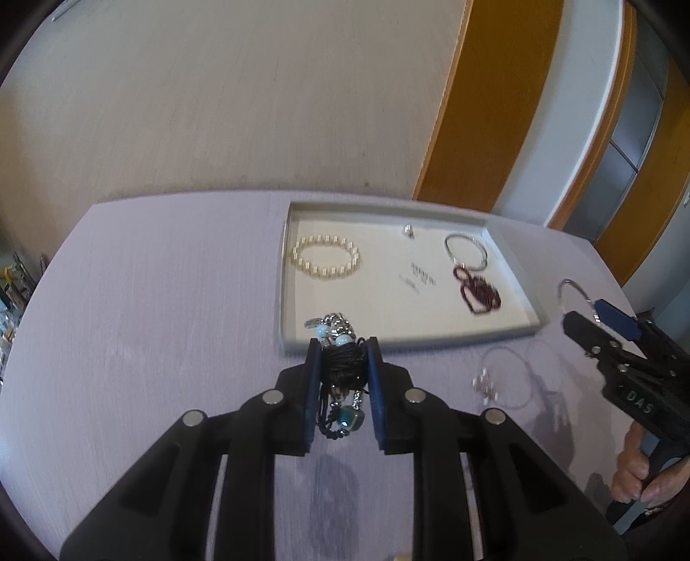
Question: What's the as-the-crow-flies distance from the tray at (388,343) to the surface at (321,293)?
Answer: 8.6 centimetres.

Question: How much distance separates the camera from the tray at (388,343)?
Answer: 21.1 centimetres.

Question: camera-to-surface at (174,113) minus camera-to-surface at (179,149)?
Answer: -4.7 centimetres.

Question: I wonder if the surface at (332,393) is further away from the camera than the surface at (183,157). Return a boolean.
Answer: False

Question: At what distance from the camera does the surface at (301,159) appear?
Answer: 36.2 centimetres.

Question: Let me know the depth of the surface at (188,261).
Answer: 26.3 centimetres.

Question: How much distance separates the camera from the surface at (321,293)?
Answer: 26.0 centimetres.

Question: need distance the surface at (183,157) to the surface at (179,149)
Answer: 1.6 centimetres.

